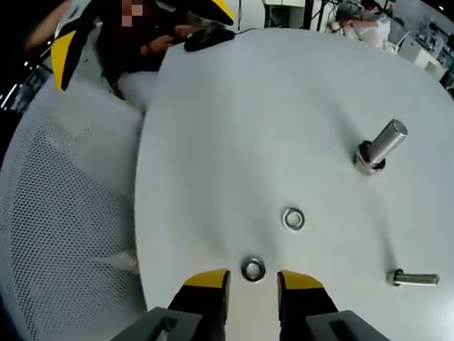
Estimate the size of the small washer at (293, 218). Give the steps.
Physical span ≈ 1.9 cm
Endpoints: (293, 208), (293, 230)
Span in the image = 230 - 208 = 22 px
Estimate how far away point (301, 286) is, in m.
0.079
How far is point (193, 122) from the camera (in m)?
0.182
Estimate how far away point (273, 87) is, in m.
0.195
